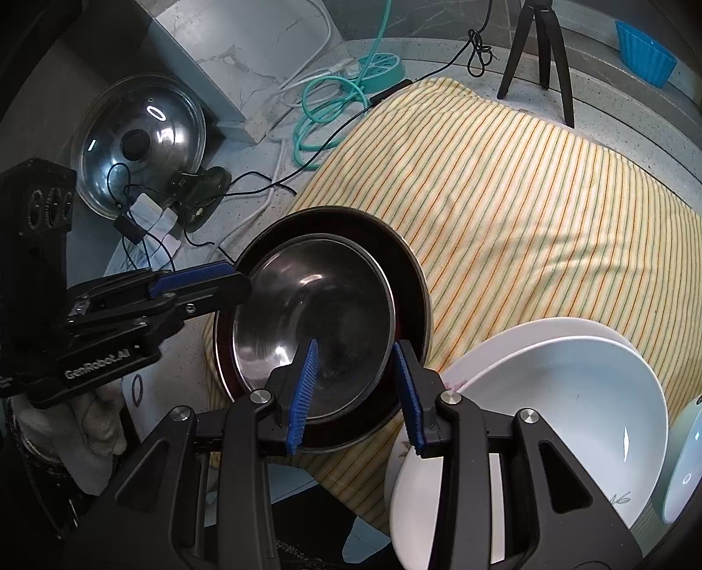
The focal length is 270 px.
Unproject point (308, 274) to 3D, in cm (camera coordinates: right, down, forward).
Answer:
(-2.8, -0.3, 17.1)

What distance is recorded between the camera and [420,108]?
26.9 cm

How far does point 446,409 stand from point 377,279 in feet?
0.265

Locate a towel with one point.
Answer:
(527, 197)

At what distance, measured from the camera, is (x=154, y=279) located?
0.141 metres

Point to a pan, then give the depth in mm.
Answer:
(412,280), 130 mm

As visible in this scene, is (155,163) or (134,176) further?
(155,163)

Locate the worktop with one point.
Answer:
[636,114]

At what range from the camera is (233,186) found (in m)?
0.402

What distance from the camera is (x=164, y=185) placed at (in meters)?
0.421

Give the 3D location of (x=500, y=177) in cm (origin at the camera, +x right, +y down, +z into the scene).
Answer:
(13.1, -8.9, 20.3)

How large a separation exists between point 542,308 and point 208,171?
536 millimetres

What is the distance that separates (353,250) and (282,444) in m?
0.108

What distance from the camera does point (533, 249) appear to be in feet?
0.563

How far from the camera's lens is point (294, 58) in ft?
1.244

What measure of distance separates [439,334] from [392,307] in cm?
7.1

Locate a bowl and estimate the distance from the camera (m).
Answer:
(313, 324), 0.170 m

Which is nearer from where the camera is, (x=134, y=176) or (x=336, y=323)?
(x=336, y=323)

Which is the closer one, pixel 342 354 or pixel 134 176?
pixel 342 354

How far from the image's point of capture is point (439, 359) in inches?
6.93

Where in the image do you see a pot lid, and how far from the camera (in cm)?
(140, 140), 33.1 cm

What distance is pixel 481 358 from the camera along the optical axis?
0.465 ft
